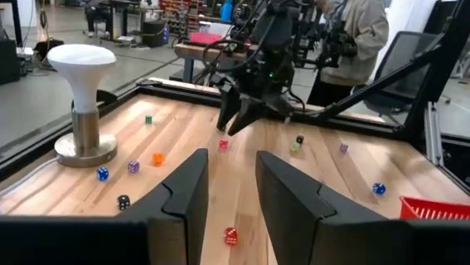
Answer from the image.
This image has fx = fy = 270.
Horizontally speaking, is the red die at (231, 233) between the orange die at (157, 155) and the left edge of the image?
No.
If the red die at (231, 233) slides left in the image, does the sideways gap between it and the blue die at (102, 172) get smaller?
Yes.
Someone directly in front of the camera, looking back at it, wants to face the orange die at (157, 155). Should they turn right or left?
Right.
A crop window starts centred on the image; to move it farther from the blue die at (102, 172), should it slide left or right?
Right.
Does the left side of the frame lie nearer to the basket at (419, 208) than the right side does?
No.
